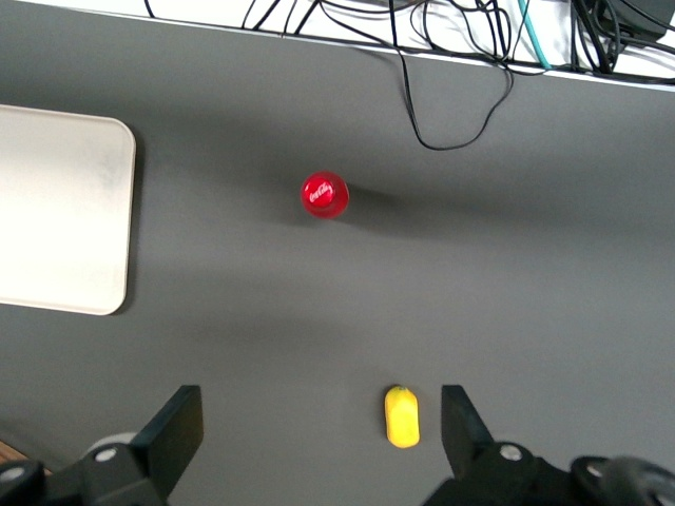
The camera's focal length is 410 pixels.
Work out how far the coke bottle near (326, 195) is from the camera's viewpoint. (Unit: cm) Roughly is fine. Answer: approximately 36 centimetres
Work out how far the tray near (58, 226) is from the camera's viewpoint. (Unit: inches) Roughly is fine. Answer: approximately 22 inches
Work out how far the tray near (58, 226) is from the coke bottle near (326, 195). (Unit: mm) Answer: approximately 421 millimetres
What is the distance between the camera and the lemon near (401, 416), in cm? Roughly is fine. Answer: approximately 53 centimetres
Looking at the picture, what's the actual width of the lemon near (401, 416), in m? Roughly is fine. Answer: approximately 0.04 metres
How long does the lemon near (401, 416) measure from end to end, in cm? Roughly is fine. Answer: approximately 8 centimetres
